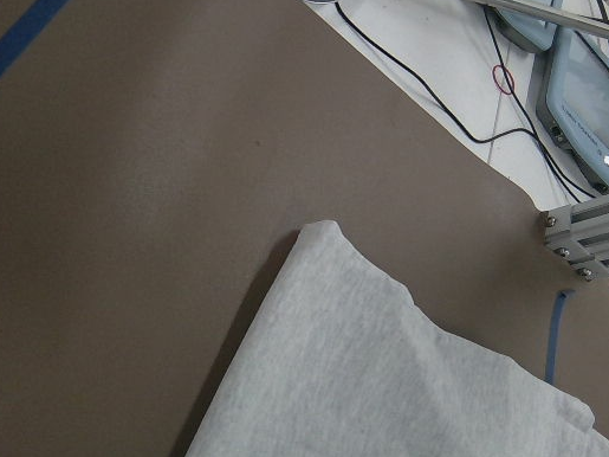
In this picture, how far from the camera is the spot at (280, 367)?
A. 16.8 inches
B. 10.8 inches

B

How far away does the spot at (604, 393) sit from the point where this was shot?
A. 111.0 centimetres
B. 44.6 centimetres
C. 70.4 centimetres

B

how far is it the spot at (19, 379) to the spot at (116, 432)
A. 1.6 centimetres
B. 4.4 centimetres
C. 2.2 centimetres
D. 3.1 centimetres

B

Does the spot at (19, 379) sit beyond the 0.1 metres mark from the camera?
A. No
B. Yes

B

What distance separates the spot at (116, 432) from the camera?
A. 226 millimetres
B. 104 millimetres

A

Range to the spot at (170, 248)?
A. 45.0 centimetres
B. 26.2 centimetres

B

